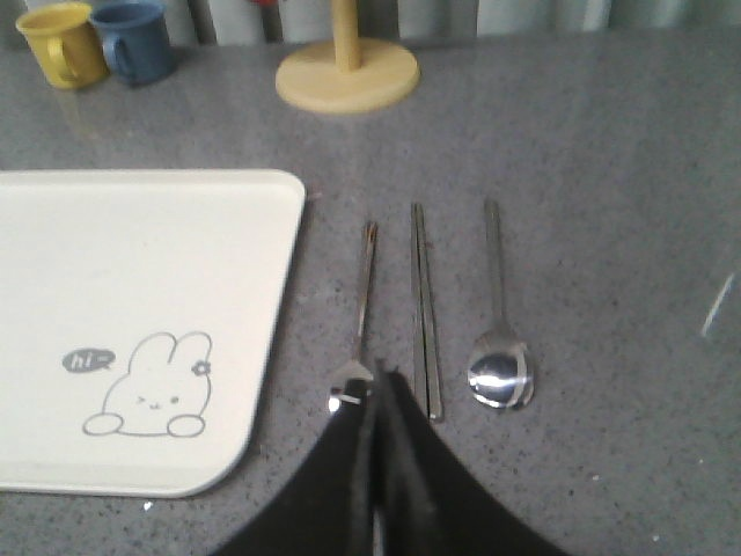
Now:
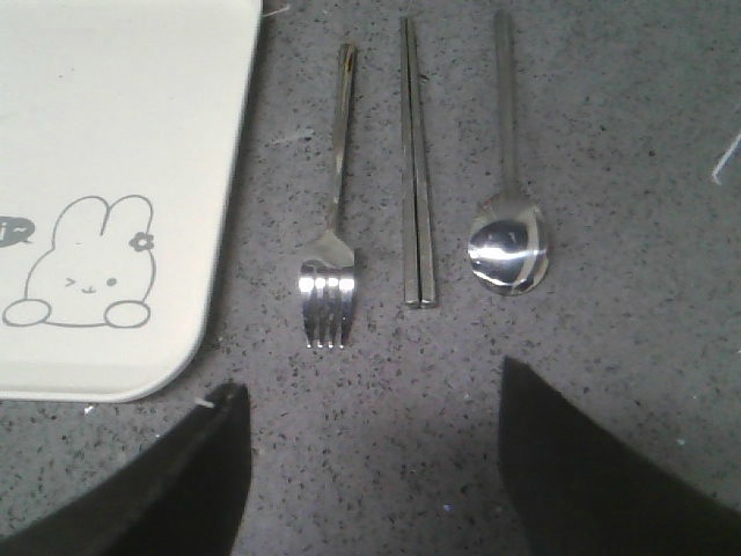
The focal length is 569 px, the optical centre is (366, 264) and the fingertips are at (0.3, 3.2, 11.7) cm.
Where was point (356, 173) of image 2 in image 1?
[375, 315]
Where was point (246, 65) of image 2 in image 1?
[291, 236]
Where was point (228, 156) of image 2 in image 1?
[275, 301]
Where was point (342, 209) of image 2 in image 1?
[364, 342]
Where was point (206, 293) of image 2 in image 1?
[253, 408]
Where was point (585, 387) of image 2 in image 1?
[570, 490]
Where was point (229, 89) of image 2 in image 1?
[277, 252]
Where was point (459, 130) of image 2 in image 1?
[458, 283]
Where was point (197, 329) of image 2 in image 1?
[244, 437]
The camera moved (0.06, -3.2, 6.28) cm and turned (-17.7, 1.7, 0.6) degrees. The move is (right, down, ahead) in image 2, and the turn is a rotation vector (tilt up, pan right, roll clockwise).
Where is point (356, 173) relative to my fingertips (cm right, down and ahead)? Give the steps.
Match in image 1: (375, 315)
Lens distortion: small
With the camera's turn undone = (375, 315) rotated by (17.7, -1.7, -0.6) degrees = (358, 137)
Parallax in y = 137 − 173 = -36 px
Pixels from centre = 137 − 264 = -127 px
Depth = (focal length × move down − pixels from centre × move ahead) / parallax = (569 × (-3.2) − (-127) × 6.28) / (-36) = (-1820.8 − (-797.56)) / (-36) = -1023.24 / (-36) = 28.4 cm
Right of the camera = (x − centre x) × depth / focal length = (356 − 366) × 28.4 / 569 = -0.5 cm
Down from the camera = (y − centre y) × depth / focal length = (173 − 264) × 28.4 / 569 = -4.5 cm
Offset = (right, down, depth) − fingertips = (-0.5, -4.5, 28.4) − (0.3, 3.2, 11.7) = (-0.8, -7.7, 16.7) cm
Between the fingers? no
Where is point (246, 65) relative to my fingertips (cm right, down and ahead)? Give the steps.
Match in image 1: (291, 236)
Lens distortion: small
With the camera's turn undone = (291, 236) rotated by (17.7, -1.7, -0.6) degrees = (267, 51)
Parallax in x = 267 − 246 = 21 px
Pixels from centre = 267 − 366 = -99 px
Depth = (focal length × move right − pixels from centre × move ahead) / parallax = (569 × 0.06 − (-99) × 6.28) / 21 = (34.14 − (-621.72)) / 21 = 655.86 / 21 = 31.2 cm
Right of the camera = (x − centre x) × depth / focal length = (246 − 366) × 31.2 / 569 = -6.6 cm
Down from the camera = (y − centre y) × depth / focal length = (65 − 264) × 31.2 / 569 = -10.9 cm
Offset = (right, down, depth) − fingertips = (-6.6, -10.9, 31.2) − (0.3, 3.2, 11.7) = (-6.9, -14.1, 19.5) cm
Between the fingers? no
